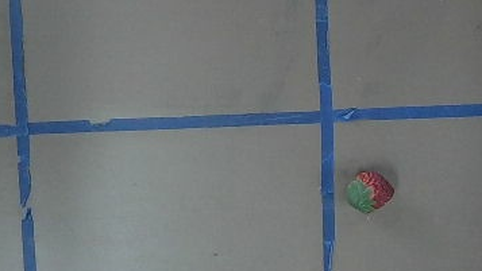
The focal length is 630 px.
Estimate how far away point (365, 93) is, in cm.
50.2
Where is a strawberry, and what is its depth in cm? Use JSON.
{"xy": [370, 192], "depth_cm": 48.6}
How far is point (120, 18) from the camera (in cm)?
49.7
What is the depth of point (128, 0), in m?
0.496
